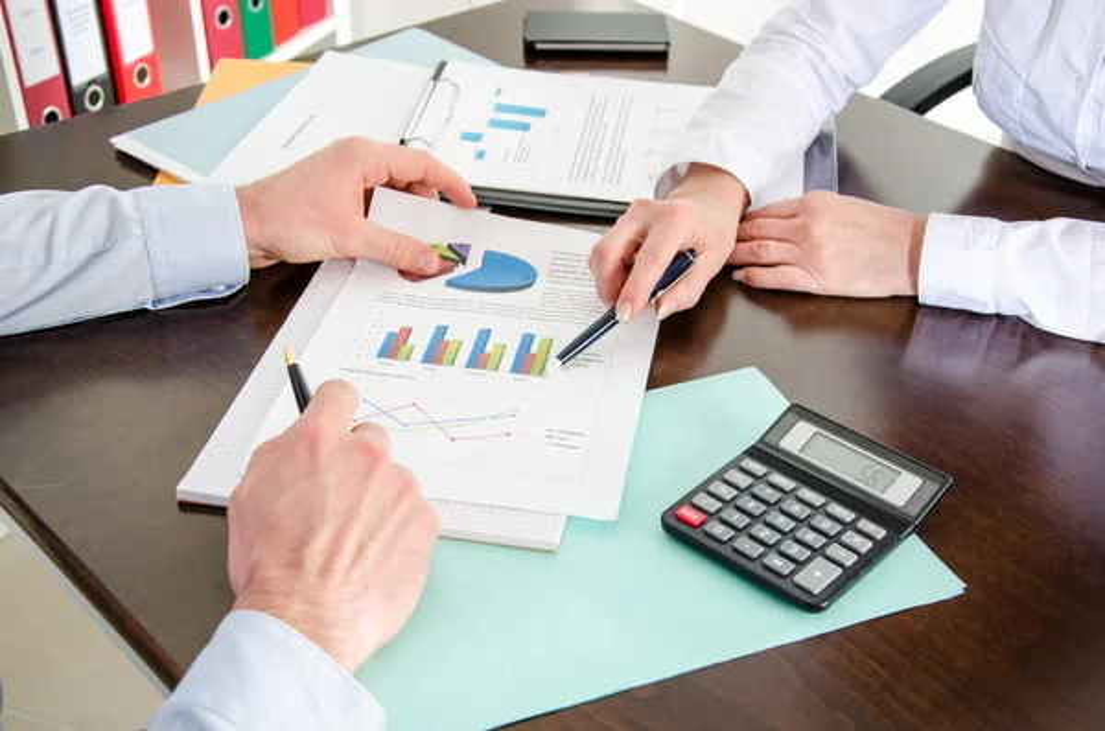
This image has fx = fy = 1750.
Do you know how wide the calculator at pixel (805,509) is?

10.8cm

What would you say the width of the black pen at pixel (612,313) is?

1.0cm

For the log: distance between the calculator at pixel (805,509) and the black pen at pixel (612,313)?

18.7cm

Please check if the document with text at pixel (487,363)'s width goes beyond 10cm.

Yes

